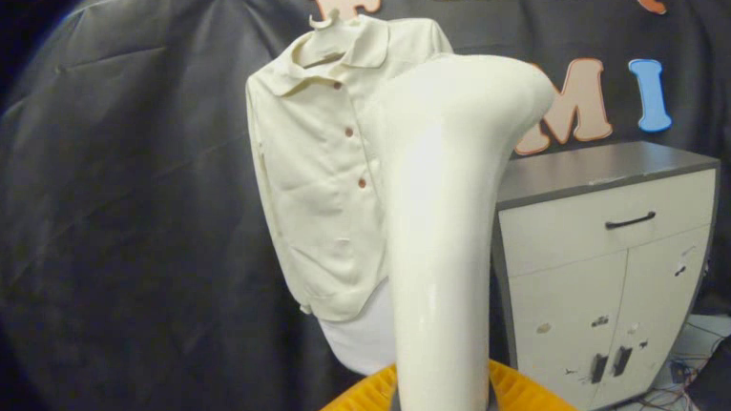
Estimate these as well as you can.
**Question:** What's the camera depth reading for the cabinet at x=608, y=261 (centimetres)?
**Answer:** About 44.0 cm from the camera.

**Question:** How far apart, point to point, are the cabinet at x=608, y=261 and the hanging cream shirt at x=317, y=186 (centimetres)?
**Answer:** roughly 56.4 cm

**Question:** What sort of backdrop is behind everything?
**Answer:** A black, wrinkled sheet-like covering

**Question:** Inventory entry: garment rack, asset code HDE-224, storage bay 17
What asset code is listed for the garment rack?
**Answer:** The garment rack's asset code is HDE-224.

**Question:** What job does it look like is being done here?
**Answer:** Possibly handling a hanging shirt

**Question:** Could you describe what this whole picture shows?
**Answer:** A cream button-up shirt hangs in front of a black sheet-like backdrop, with a smooth white column-like object rising in the foreground. To the right is a white cabinet with a grey top, and colourful letters are fixed to the backdrop above. Something orange-yellow shows at the bottom edge, and some wires lie on the floor at the right.

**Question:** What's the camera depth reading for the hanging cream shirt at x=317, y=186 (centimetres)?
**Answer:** It's roughly 56.0 cm from the lens.

